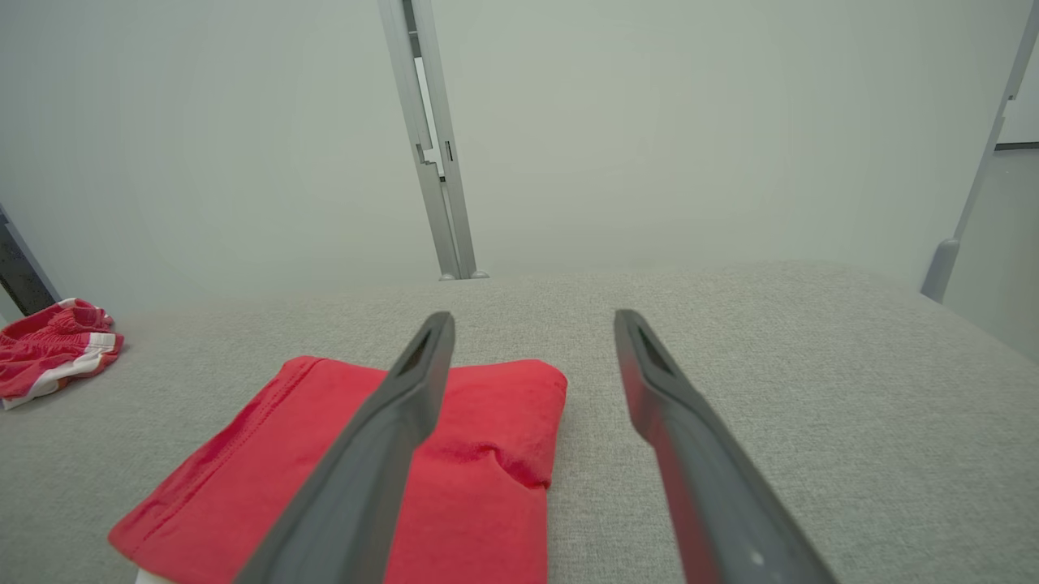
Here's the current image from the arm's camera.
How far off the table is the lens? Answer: It's 20.7 cm up.
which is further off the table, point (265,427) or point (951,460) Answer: It's point (265,427).
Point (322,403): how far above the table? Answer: It's 3.3 cm up.
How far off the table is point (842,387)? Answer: It's 0.0 cm up.
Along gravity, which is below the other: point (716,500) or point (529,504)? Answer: Point (529,504) is lower.
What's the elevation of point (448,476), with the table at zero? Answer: It's 3.2 cm up.
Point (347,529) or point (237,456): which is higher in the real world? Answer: Point (347,529) is higher.
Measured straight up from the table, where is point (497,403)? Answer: Its height is 4.2 cm.
